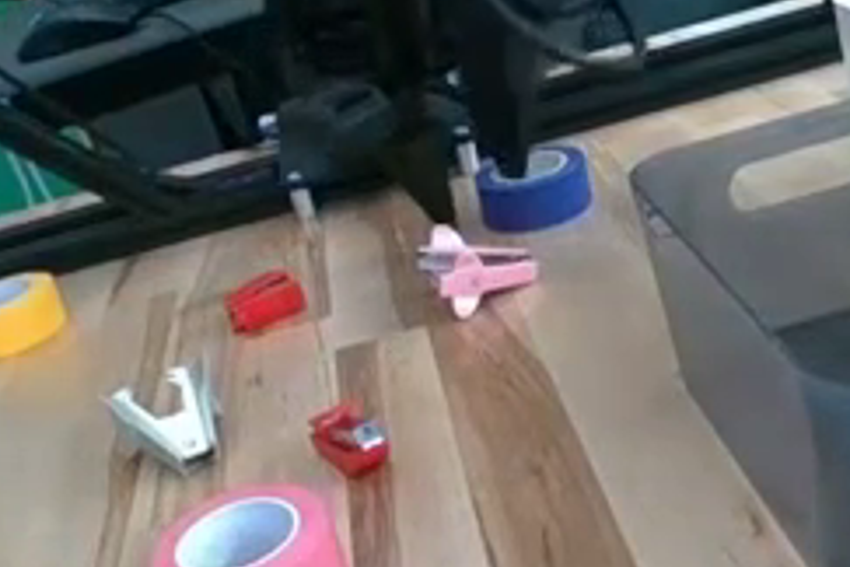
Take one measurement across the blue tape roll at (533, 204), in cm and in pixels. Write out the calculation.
Physical size: about 6.0 cm
Edge pixels: (479, 203), (588, 176)
Size in pixels = sqrt((588 - 479)^2 + (203 - 176)^2) = 112 px
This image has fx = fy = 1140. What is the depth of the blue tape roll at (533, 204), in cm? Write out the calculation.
Distance = focal length * physical size / size in pixels = 1140 * 6.0 / 112 = 61.1 cm
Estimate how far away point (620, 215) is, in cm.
59.4
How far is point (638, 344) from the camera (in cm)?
47.1
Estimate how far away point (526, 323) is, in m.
0.51
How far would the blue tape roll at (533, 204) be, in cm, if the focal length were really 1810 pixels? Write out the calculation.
Distance = focal length * physical size / size in pixels = 1810 * 6.0 / 112 = 97.0 cm
